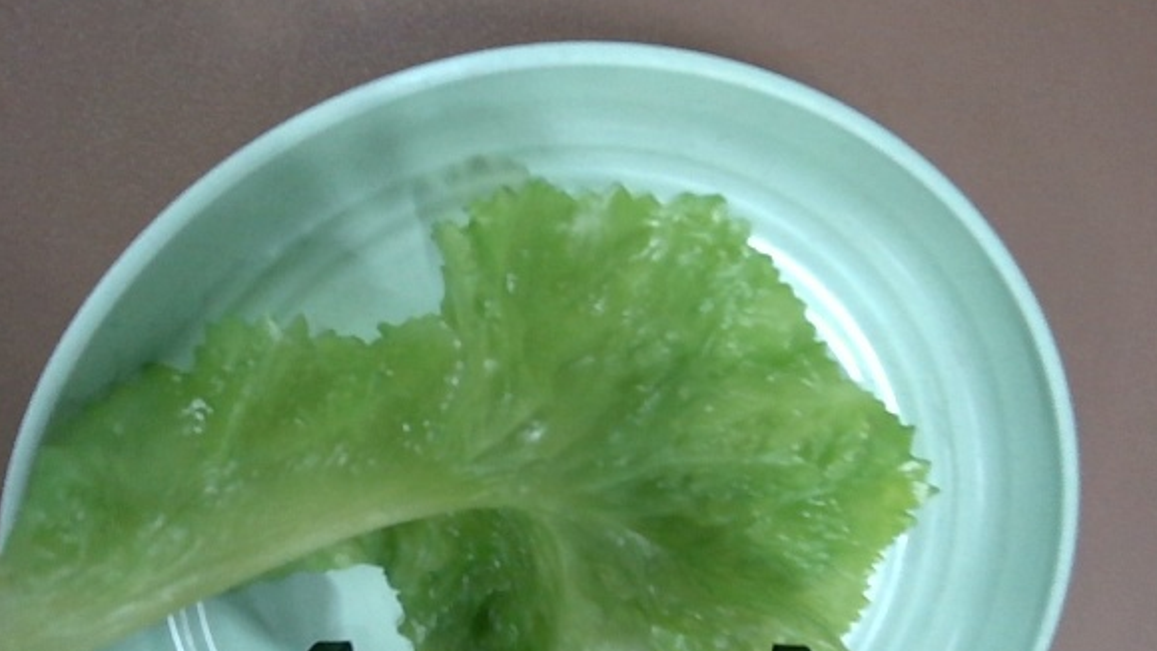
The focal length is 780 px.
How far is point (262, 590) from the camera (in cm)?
14.8
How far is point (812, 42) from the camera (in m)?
0.150
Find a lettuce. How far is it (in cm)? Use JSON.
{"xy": [615, 482], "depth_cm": 14.4}
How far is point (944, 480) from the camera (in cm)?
16.6
